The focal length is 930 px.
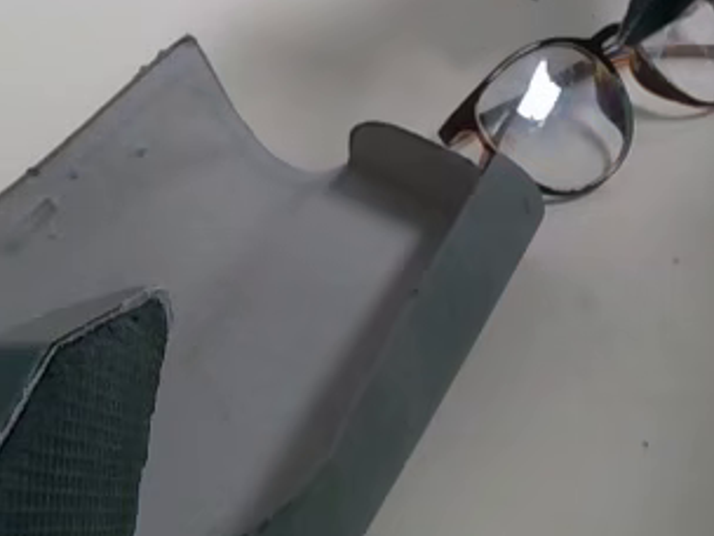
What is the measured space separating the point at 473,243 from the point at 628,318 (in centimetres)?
5.0

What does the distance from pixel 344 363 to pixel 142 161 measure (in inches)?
3.29

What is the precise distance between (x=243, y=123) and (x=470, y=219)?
0.095 m

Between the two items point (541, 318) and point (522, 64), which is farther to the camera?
point (522, 64)

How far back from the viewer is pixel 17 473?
0.068 metres

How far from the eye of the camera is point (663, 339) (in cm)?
23.9

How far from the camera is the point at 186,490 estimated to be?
0.212 m

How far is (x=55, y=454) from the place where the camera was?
74 mm

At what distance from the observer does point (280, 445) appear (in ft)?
0.721

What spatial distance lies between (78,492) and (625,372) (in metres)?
0.179

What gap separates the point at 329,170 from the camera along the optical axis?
0.924 ft

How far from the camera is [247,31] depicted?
329 millimetres

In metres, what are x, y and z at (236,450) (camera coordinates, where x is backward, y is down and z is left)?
(-0.219, 0.042, 0.028)

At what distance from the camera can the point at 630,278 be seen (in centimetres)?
25.3

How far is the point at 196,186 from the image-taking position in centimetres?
27.5

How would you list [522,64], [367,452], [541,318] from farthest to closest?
[522,64], [541,318], [367,452]

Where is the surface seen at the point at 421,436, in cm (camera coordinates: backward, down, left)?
(-22.1, 4.0, -1.6)

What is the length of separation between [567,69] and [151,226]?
0.470ft

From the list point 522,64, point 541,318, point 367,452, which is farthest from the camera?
point 522,64

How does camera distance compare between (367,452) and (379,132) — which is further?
(379,132)

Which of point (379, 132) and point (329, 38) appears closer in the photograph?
point (379, 132)

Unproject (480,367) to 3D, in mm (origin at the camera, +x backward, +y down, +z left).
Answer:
(-234, 25, -31)

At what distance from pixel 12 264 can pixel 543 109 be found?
0.167m
